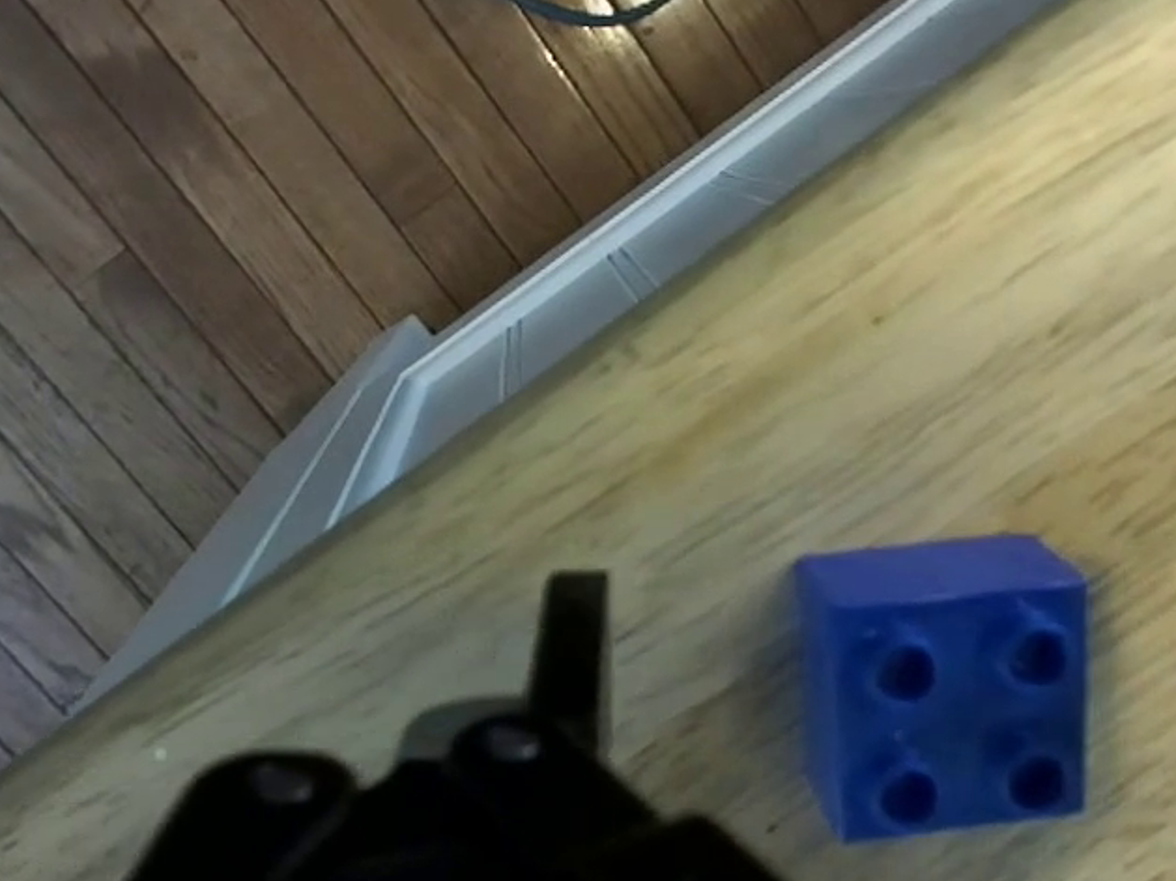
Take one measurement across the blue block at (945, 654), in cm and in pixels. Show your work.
Physical size ≈ 3.5 cm
Edges: (935, 542), (961, 829)
Apparent size = √((961 - 935)² + (829 - 542)²) = 288 px
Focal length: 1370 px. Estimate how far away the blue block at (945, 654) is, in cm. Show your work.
Depth = focal length · physical size / apparent size = 1370 · 3.5 / 288 = 16.6 cm
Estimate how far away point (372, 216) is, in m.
1.039
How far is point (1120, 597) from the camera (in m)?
0.184
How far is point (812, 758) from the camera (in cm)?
17.4
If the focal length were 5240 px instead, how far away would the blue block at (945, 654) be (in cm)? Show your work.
Depth = focal length · physical size / apparent size = 5240 · 3.5 / 288 = 63.7 cm
